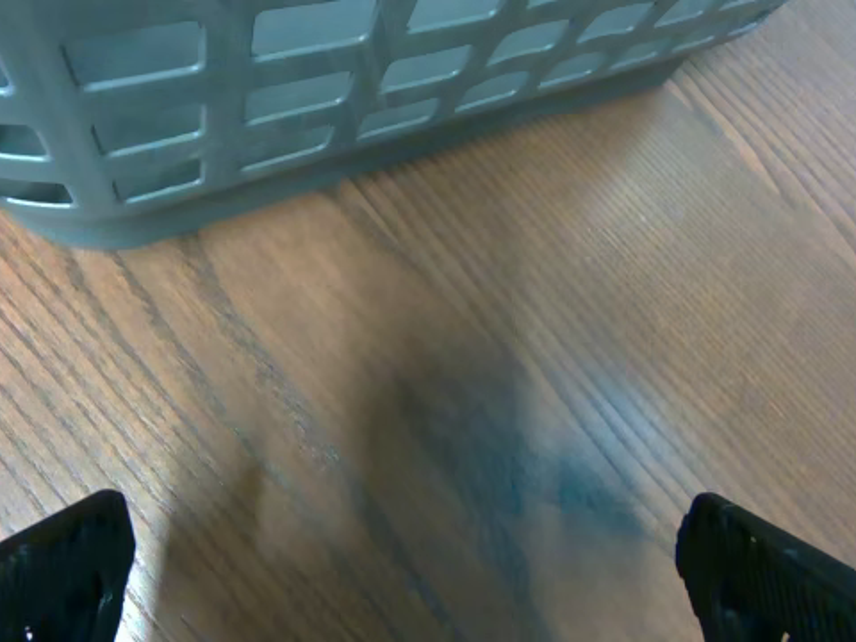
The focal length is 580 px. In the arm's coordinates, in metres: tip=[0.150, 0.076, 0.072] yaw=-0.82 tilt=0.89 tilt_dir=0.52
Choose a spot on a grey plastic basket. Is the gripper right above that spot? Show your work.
Grey plastic basket: pixel (122, 116)
Going straight down, the gripper lands at: (318, 543)
Gap right in the picture ~ -0.059 m
Gap up in the picture ~ 0.079 m
Picture right, in the arm's axes = (cos(yaw), sin(yaw)) = (cos(-0.82), sin(-0.82)) = (0.682, -0.731)
Picture up, in the arm's axes = (-sin(yaw), cos(yaw)) = (0.731, 0.682)
Move = gap right * picture right + gap up * picture up = -0.059 * (0.682, -0.731) + 0.079 * (0.731, 0.682) = (0.018, 0.097) m
Goal = tip + move = (0.150, 0.076) + (0.018, 0.097) = (0.168, 0.173) m
Distance to move = sqrt(0.018**2 + 0.097**2) = 0.099 m
Lined up (within 0.02 m)? 0.099 >= 0.02, so no
